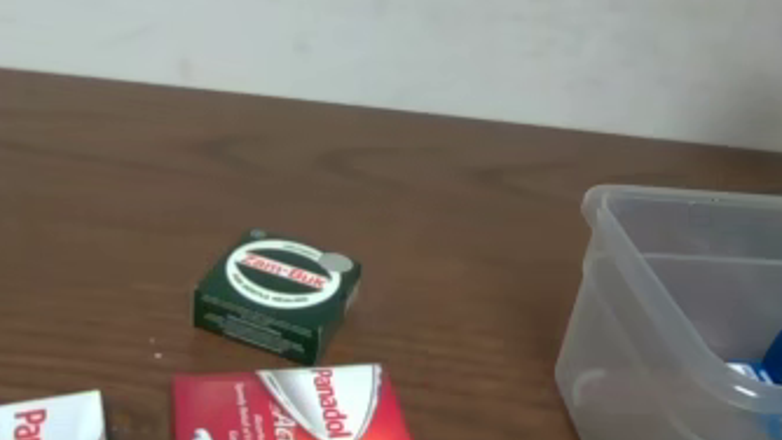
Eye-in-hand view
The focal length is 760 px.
Query: Am I right that the green box is wider than 40 mm?
Result: Yes.
